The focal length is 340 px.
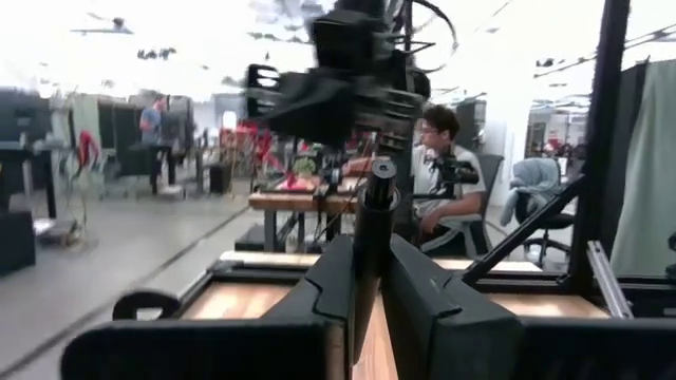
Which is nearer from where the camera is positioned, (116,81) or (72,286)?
(72,286)

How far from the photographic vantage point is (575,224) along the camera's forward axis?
652 mm

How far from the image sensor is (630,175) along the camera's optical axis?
8.162 ft

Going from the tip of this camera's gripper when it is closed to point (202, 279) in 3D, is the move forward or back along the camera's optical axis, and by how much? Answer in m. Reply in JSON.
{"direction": "forward", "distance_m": 0.546}

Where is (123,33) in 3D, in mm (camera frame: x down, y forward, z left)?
(-2071, 4390, 2816)

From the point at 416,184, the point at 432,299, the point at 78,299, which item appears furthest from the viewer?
the point at 78,299

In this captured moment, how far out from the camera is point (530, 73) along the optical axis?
416.5 cm

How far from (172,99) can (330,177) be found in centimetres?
415.5

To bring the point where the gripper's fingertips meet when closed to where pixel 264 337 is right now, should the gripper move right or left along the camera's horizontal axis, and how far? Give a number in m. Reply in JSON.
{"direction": "left", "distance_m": 0.018}

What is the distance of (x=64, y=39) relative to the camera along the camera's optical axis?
4.034m

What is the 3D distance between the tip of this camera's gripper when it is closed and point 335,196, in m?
1.593

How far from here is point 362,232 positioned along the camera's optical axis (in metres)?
0.093

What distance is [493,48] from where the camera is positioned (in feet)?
13.543

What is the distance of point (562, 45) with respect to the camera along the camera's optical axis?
13.365 feet

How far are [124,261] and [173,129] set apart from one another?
2569 millimetres

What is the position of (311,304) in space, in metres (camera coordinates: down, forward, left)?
(0.021, 0.063, 0.005)

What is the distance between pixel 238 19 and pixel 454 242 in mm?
4356

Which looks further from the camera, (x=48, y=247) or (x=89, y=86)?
(x=89, y=86)

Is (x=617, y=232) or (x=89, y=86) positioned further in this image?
(x=89, y=86)

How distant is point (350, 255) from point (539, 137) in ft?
16.263

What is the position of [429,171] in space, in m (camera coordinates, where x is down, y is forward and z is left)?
(-0.121, 1.946, -0.506)

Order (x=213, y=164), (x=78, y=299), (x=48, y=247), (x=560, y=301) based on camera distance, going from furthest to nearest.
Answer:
1. (x=213, y=164)
2. (x=48, y=247)
3. (x=78, y=299)
4. (x=560, y=301)

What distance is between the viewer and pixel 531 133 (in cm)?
429.7

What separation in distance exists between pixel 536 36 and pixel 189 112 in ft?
15.574

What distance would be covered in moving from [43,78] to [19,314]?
2995 mm

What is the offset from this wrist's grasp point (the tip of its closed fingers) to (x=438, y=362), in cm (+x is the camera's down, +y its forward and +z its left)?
(1.2, -4.7, -0.8)

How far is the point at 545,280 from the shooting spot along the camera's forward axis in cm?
69.1
